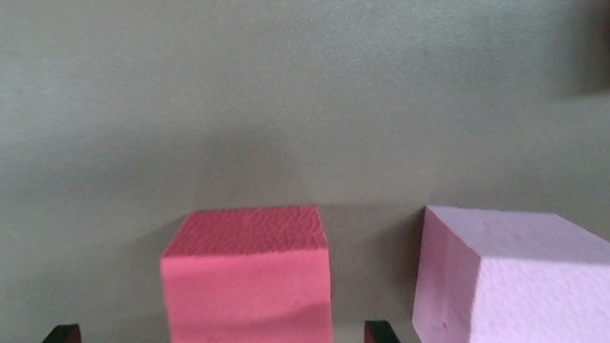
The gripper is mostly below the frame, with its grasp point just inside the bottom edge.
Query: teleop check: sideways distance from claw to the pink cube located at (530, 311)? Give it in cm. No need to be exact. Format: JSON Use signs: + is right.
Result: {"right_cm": 10}
